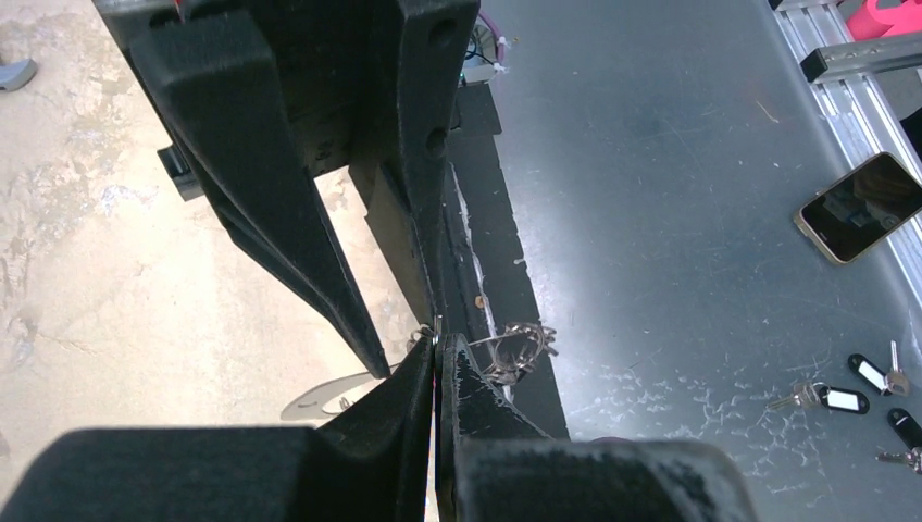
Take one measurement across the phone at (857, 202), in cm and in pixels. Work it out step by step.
Physical size ≈ 7.5 cm
Edge pixels: (841, 179), (882, 238)
Size in pixels = √((882 - 841)² + (238 - 179)²) = 72 px
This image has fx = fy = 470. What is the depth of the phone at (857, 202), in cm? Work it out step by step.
Depth = focal length · physical size / size in pixels = 470 · 7.5 / 72 = 49.0 cm
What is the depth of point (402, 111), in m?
0.118
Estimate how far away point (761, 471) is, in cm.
42.4
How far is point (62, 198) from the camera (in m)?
0.461
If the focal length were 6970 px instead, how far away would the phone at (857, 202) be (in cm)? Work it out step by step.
Depth = focal length · physical size / size in pixels = 6970 · 7.5 / 72 = 726.0 cm
